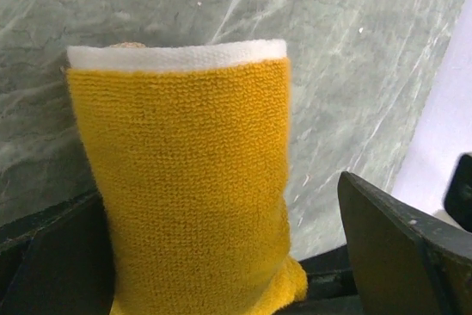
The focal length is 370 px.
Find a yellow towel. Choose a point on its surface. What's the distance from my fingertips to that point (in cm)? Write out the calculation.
Where the fingertips would meet: at (235, 178), depth: about 14.9 cm
Yellow towel: at (182, 108), depth: about 9.6 cm
Ahead = object depth - fingertip depth = 9.6 - 14.9 = -5.3 cm
Right of the fingertips: about -1.2 cm
Down from the fingertips: about -2.4 cm
Total distance = sqrt(ahead^2 + right^2 + down^2) = sqrt((-5.3)^2 + (-1.2)^2 + (-2.4)^2) = 5.9 cm
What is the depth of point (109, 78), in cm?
9.4
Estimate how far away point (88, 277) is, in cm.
10.7
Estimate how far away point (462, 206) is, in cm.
20.5
